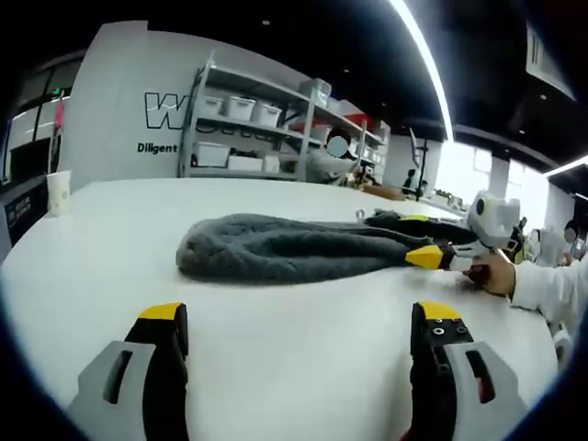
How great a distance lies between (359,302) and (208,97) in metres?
2.26

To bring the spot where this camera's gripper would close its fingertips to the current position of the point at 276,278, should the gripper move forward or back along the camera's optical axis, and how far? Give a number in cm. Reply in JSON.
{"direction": "forward", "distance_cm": 6.1}

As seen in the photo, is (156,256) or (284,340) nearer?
(284,340)

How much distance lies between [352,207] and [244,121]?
1.73 m

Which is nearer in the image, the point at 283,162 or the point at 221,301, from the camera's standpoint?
the point at 221,301

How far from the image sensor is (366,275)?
0.22 meters

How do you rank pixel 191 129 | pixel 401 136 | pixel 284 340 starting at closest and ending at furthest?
1. pixel 284 340
2. pixel 191 129
3. pixel 401 136

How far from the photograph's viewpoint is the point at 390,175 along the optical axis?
5.41m

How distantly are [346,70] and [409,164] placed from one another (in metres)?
3.61

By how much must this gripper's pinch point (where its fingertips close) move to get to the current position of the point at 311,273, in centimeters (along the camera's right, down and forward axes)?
(1.7, 0.4, 7.2)

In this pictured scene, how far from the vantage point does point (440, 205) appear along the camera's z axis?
268.5cm

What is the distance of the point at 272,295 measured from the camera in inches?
6.37

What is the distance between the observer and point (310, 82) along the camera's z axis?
2.44 m

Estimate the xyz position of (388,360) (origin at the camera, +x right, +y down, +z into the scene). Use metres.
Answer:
(0.062, 0.097, 0.098)

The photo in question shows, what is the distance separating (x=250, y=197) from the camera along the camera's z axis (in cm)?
53.9

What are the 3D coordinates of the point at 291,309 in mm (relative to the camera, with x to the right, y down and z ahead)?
(-5, 72, 147)

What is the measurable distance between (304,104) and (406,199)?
2.06 metres

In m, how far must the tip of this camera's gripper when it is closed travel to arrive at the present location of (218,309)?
0.06

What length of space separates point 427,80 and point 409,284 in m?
3.84

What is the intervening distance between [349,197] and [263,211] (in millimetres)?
602

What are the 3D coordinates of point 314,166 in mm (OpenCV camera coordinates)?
(142, -457, 1620)

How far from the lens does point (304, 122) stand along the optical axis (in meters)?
3.06

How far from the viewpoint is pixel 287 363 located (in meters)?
0.10

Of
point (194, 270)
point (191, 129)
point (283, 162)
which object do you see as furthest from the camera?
point (283, 162)

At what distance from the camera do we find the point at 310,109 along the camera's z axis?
2.37m

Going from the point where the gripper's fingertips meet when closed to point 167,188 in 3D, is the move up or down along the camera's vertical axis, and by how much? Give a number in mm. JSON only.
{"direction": "up", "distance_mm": 149}
